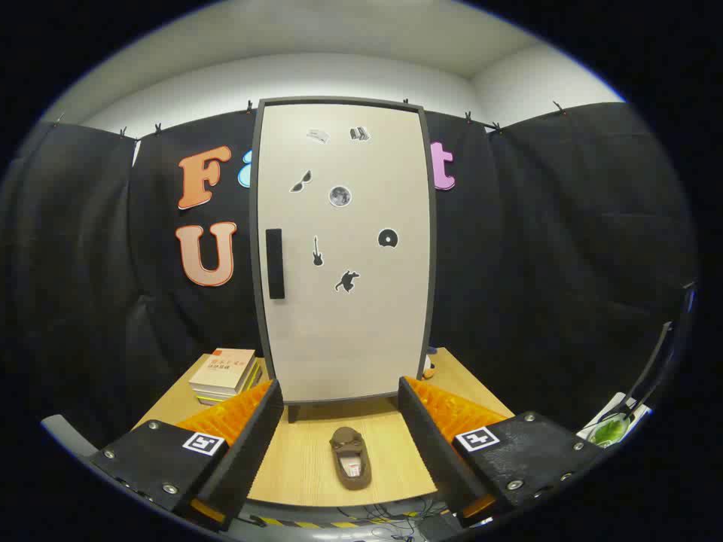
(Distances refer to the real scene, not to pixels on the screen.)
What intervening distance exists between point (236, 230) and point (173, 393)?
77.2 centimetres

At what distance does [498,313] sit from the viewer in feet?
3.812

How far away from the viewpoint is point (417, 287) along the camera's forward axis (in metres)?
0.507

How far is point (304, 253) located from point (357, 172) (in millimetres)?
208

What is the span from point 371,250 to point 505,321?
40.88 inches

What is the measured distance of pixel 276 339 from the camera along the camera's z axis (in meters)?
0.465

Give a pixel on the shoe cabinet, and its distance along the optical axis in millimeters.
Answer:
(346, 248), 464 millimeters

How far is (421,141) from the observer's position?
45.8 centimetres

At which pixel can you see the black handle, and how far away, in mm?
(275, 263), 431 mm

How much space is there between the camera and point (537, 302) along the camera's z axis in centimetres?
95.1

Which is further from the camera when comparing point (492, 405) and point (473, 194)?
point (473, 194)

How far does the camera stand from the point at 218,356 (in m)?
0.702

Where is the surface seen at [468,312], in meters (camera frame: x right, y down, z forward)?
(0.574, 0.248, 1.217)

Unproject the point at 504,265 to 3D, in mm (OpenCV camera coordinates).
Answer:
(752, -41, 1137)

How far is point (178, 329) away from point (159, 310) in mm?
144

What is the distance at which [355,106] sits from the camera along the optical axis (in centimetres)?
41.8

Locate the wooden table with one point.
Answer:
(300, 467)

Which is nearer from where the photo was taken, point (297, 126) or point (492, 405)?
point (297, 126)

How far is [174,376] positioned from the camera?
902mm
